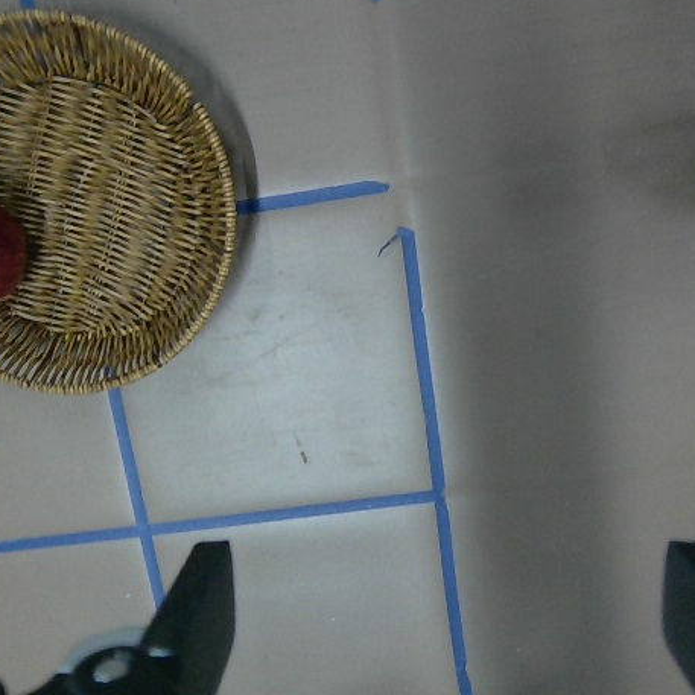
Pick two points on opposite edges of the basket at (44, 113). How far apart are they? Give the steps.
Actual span ≈ 25.0 cm
Edges: (60, 12), (60, 391)
Span in the image = 391 − 12 = 379 px
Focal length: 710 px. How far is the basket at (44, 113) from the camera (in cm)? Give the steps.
Depth = focal length × actual span ÷ span in the image = 710 × 25.0 ÷ 379 = 46.8 cm
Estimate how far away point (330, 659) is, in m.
0.578
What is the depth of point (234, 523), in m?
0.557
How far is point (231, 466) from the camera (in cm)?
54.6
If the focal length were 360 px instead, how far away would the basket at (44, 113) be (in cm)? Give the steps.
Depth = focal length × actual span ÷ span in the image = 360 × 25.0 ÷ 379 = 23.7 cm
